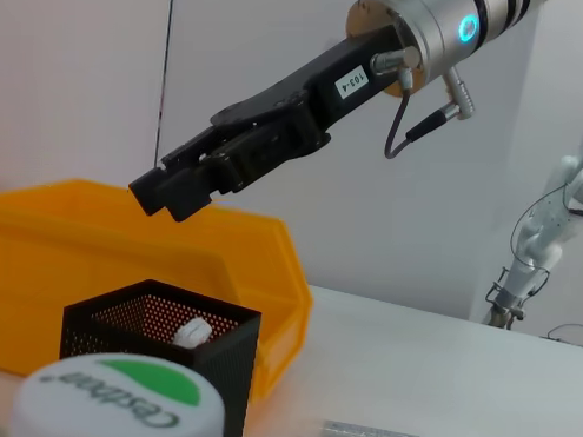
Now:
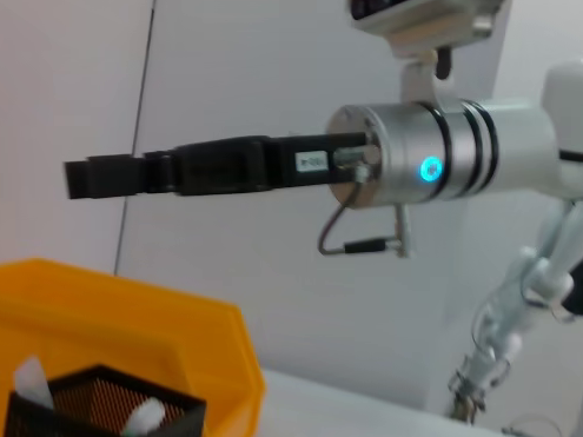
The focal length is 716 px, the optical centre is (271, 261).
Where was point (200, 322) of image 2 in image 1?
[244, 236]
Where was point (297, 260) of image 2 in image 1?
[336, 173]
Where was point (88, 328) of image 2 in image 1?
[135, 243]
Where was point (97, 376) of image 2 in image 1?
[148, 291]
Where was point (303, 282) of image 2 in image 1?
[343, 195]
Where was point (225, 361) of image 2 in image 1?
[270, 275]
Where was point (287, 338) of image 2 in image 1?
[328, 253]
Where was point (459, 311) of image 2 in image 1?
[497, 223]
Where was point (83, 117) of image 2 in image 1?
[111, 29]
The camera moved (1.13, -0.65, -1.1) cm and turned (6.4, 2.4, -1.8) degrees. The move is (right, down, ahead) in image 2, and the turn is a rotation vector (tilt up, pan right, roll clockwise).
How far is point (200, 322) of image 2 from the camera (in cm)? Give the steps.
Match in image 1: (244, 236)
Lens distortion: small
With the camera's turn undone = (244, 236) rotated by (-6.4, -2.4, 1.8) degrees = (213, 315)
Parallax in x = 213 − 200 = 13 px
Pixels from centre = 213 − 271 = -58 px
Depth = (focal length × move right − pixels from centre × move ahead) ÷ parallax = (716 × 1.13 − (-58) × (-1.1)) ÷ 13 = (809.08 − 63.8) ÷ 13 = 745.28 ÷ 13 = 57.3 cm
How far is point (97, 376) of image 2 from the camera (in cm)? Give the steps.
Match in image 1: (148, 291)
Lens distortion: small
With the camera's turn undone = (148, 291) rotated by (-6.4, -2.4, 1.8) degrees = (113, 368)
Parallax in x = 113 − 97 = 16 px
Pixels from centre = 113 − 271 = -158 px
Depth = (focal length × move right − pixels from centre × move ahead) ÷ parallax = (716 × 1.13 − (-158) × (-1.1)) ÷ 16 = (809.08 − 173.8) ÷ 16 = 635.28 ÷ 16 = 39.7 cm
